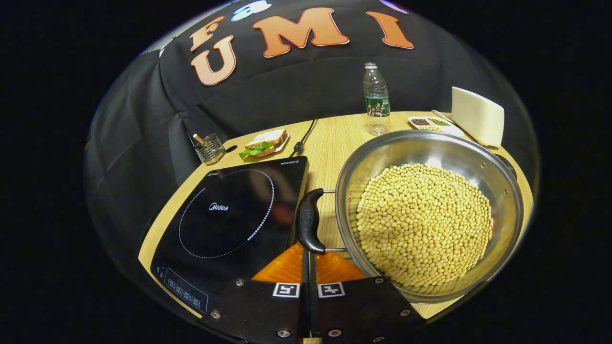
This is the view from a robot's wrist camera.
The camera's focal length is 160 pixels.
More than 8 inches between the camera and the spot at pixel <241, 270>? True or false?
False

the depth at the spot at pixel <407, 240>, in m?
0.133 meters

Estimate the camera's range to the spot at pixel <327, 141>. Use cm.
39.6 centimeters

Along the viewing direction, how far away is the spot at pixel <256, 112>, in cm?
62.5 centimeters

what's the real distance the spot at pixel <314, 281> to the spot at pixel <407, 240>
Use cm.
12.3 centimeters

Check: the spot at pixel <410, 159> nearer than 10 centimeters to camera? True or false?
False

